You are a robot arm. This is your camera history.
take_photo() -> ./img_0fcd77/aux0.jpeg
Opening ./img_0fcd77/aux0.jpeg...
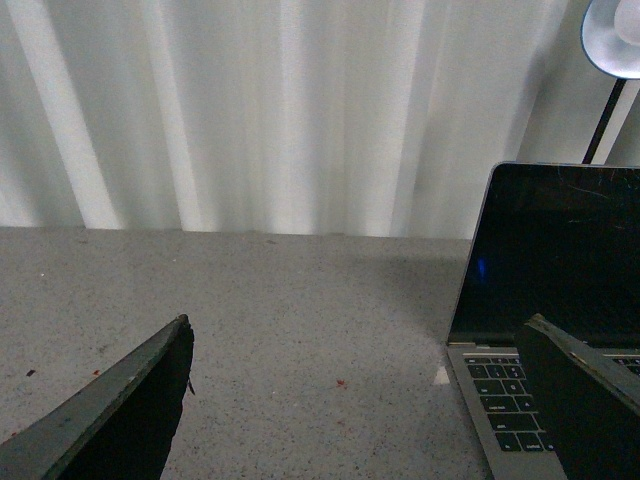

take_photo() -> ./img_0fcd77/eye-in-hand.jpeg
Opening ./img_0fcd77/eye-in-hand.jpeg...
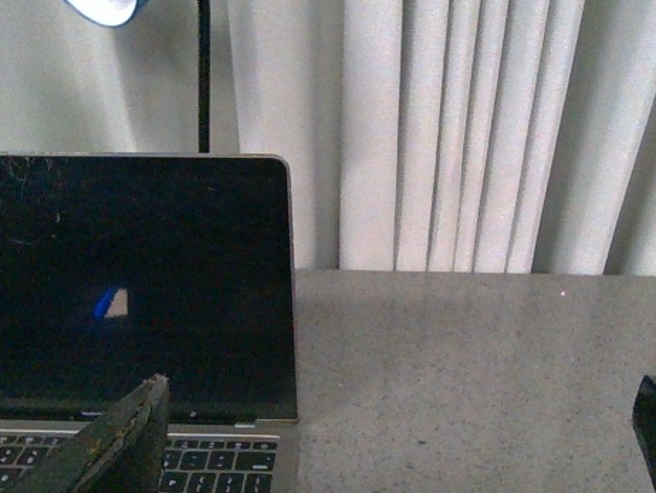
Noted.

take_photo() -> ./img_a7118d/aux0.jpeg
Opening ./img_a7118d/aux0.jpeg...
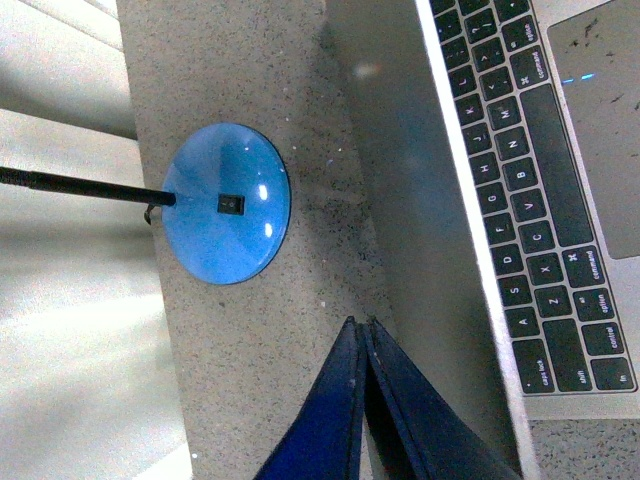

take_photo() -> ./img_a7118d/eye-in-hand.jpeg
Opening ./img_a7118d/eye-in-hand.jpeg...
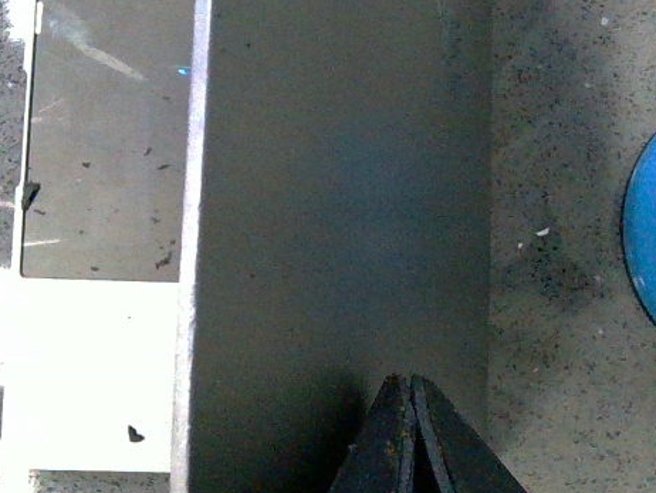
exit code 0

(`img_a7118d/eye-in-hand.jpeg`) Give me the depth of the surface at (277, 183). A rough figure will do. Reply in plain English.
Looks like 82 mm.
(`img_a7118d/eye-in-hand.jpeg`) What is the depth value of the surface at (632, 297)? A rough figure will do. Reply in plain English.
The surface at (632, 297) sits about 262 mm away.
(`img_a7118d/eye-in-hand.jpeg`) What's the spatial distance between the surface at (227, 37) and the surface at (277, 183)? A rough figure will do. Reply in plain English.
Roughly 20 mm in a straight line.
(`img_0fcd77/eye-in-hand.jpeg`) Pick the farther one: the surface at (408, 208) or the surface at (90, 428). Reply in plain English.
My answer is the surface at (408, 208).
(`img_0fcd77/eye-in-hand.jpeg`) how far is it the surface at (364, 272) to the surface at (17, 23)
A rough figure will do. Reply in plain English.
It's about 414 mm.
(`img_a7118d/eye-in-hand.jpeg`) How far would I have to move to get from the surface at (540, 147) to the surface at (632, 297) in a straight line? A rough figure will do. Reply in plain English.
I get 84 mm.
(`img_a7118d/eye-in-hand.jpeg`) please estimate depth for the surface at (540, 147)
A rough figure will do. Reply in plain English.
Depth: 269 mm.
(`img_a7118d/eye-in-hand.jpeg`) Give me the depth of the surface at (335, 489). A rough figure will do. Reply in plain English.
It's about 69 mm away.
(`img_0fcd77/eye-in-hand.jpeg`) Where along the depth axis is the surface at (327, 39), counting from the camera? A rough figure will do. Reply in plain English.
Close to 539 mm.
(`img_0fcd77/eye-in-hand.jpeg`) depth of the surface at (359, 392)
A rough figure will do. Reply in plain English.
465 mm, roughly.
